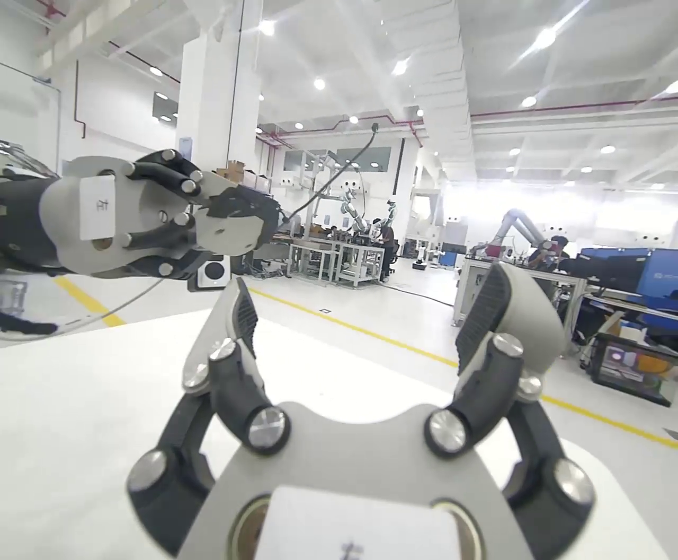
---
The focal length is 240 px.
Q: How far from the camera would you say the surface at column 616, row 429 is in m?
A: 1.54 m.
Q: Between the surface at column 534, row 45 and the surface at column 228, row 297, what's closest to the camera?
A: The surface at column 228, row 297.
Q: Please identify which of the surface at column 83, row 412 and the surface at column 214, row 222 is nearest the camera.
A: The surface at column 214, row 222.
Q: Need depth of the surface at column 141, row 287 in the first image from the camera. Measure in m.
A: 2.70 m.
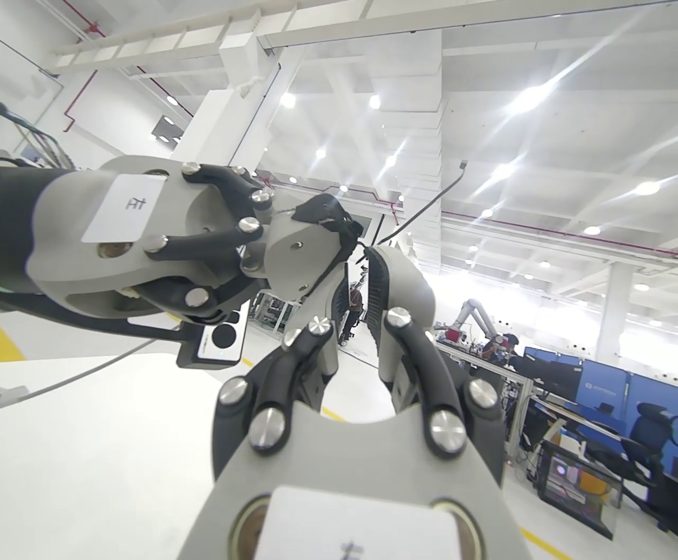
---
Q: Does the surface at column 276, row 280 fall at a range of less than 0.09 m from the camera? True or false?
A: False.
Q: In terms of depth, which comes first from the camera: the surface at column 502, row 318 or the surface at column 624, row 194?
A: The surface at column 624, row 194.
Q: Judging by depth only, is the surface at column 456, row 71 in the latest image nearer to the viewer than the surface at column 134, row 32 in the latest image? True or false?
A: True.
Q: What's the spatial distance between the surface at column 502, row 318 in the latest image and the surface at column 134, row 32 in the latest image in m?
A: 9.04 m.
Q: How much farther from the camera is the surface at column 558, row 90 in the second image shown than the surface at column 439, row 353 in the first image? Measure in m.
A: 0.46 m.
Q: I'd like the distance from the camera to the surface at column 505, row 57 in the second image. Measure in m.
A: 2.62 m.
